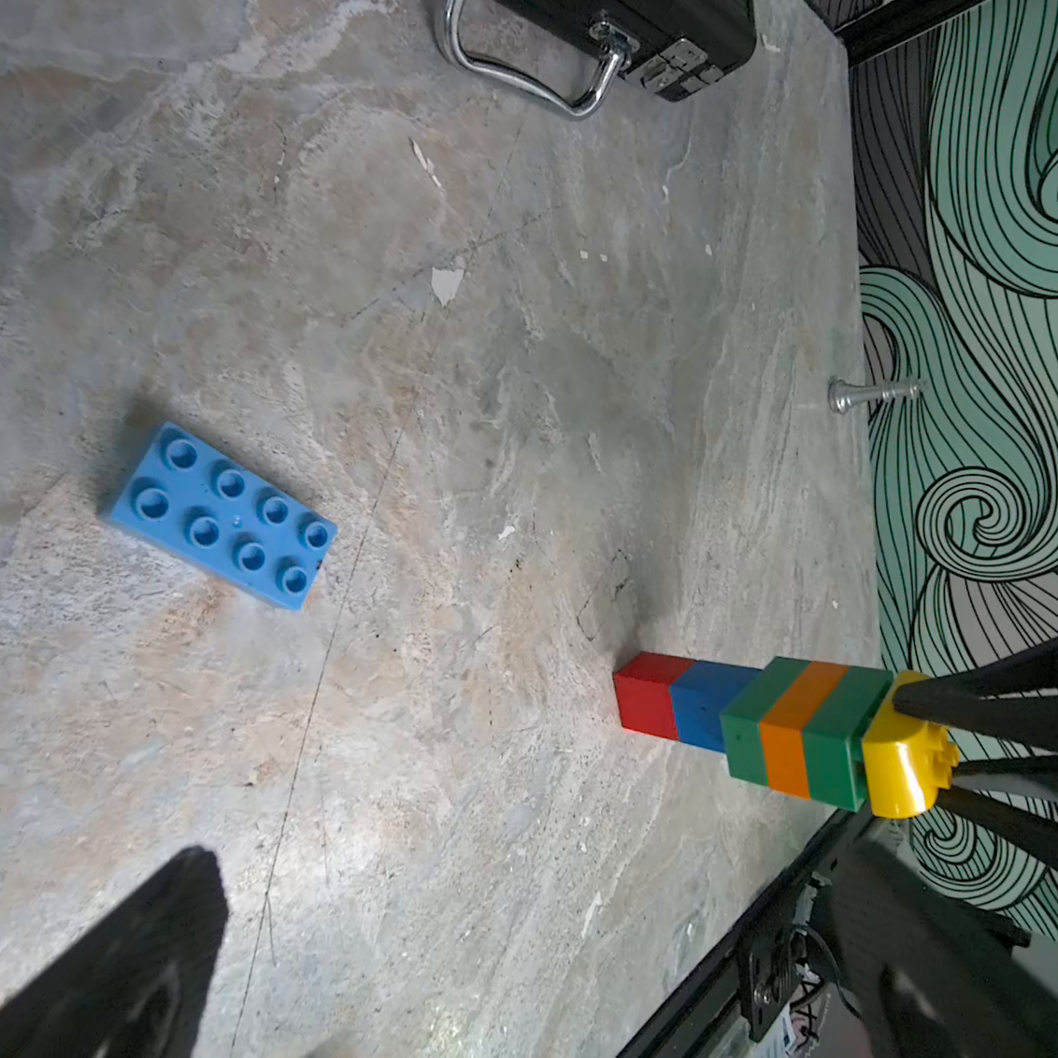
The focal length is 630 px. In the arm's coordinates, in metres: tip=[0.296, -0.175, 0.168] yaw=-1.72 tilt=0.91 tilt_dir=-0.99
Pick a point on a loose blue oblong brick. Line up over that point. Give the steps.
Loose blue oblong brick: pixel (221, 518)
Spot straight below the gripper: (201, 702)
Offset right in the image ~ -0.004 m
Offset up in the image ~ 0.057 m
Image right, in the arm's axes = (cos(yaw), sin(yaw)) = (cos(-1.72), sin(-1.72)) = (-0.149, -0.989)
Image up, in the arm's axes = (-sin(yaw), cos(yaw)) = (0.989, -0.149)
Move = offset right * image right + offset up * image up = -0.004 * (-0.149, -0.989) + 0.057 * (0.989, -0.149) = (0.057, -0.005) m
Goal = tip + move = (0.296, -0.175) + (0.057, -0.005) = (0.353, -0.180) m
Distance to move = sqrt(0.057**2 + (-0.005)**2) = 0.057 m
Lined up before the move (within 0.02 m)? 0.057 >= 0.02, so no
